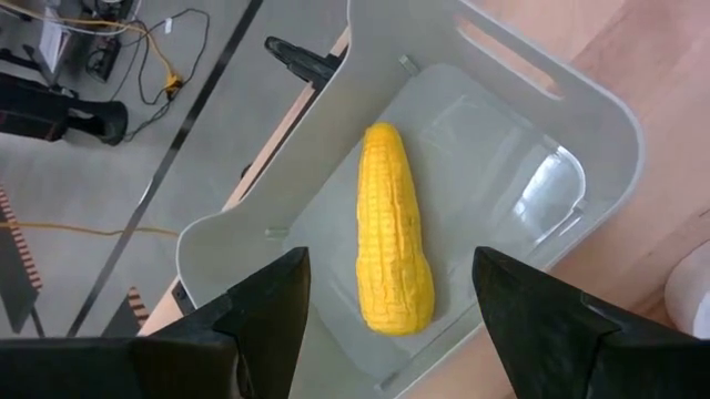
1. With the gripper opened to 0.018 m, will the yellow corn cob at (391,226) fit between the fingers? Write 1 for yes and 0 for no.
0
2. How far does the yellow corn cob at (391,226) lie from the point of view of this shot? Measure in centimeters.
Roughly 19.6 cm.
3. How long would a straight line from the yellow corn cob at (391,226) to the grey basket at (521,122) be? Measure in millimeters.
93 mm or so.
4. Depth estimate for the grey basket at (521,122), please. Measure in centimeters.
Approximately 19.8 cm.
